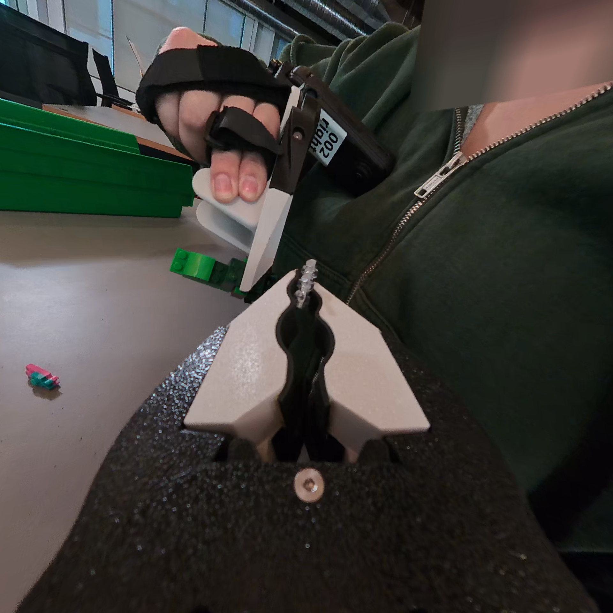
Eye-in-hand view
Operator: Find the distance between the surface at (70,334) and the camera.
[A] 6 inches
[B] 12 inches
[C] 4 inches
[D] 8 inches
Robot: [D]
Operator: Give me the range from the camera to the surface at (576,570).
[A] 6 inches
[B] 10 inches
[C] 16 inches
[D] 4 inches
Robot: [A]
Operator: Please verify whether the lens is less than 3.7 inches from the surface at (26,320).
[A] Yes
[B] No
Robot: [B]
Operator: How far is the surface at (131,399) from me, looking through this camera?
[A] 17 inches
[B] 5 inches
[C] 11 inches
[D] 7 inches
Robot: [D]
Operator: Is the surface at (210,14) or is the surface at (41,570) the farther one from the camera?
[A] the surface at (41,570)
[B] the surface at (210,14)
Robot: [B]
Operator: From the camera's point of view, is the surface at (11,36) more than 30 inches away?
[A] No
[B] Yes
Robot: [B]
